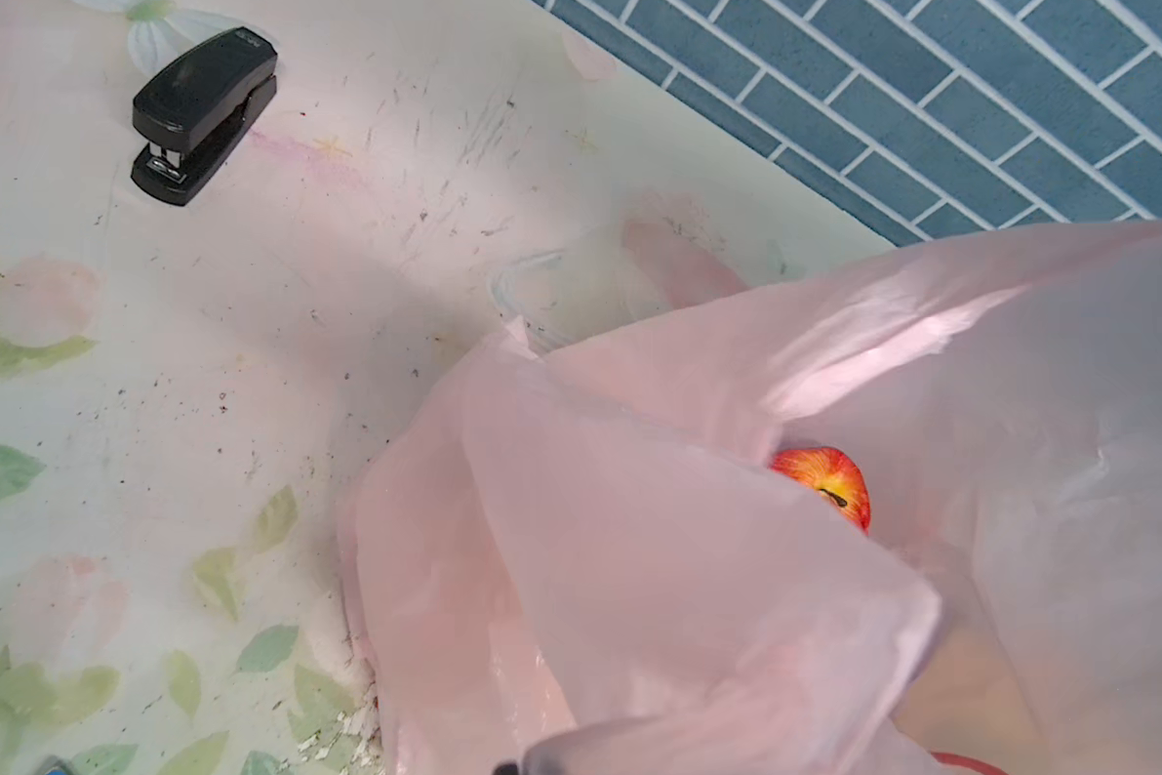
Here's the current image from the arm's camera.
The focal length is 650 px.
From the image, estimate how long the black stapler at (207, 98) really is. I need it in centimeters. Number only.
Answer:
10.3
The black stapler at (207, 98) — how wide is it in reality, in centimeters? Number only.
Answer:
5.4
